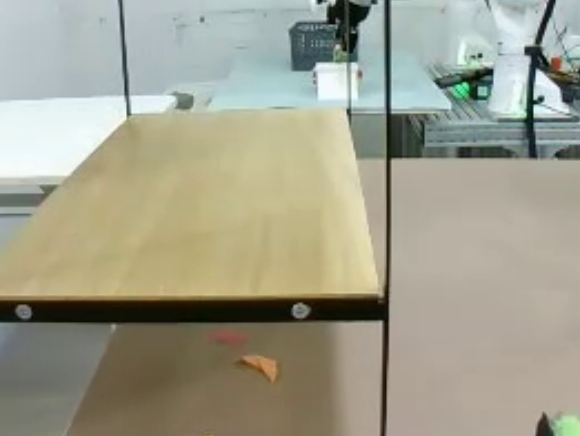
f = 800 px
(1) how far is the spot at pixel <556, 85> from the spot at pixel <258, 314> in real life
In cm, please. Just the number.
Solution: 223.3
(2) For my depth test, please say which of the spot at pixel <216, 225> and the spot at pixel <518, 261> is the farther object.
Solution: spot at pixel <518, 261>
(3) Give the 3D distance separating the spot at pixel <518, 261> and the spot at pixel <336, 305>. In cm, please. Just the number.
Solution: 47.7
